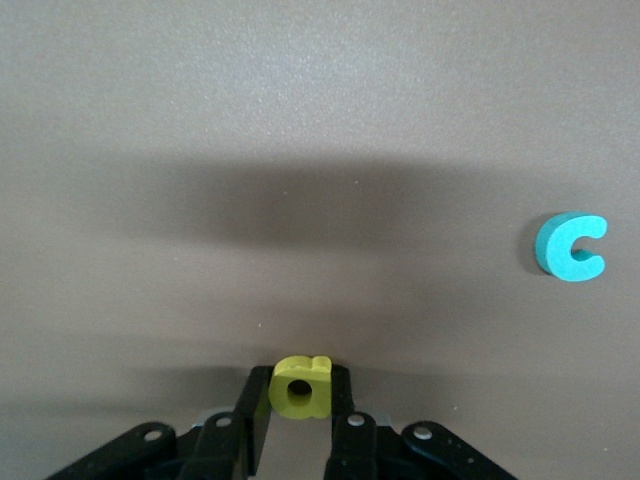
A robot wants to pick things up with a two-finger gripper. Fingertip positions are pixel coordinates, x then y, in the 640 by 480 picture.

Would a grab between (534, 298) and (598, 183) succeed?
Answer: Yes

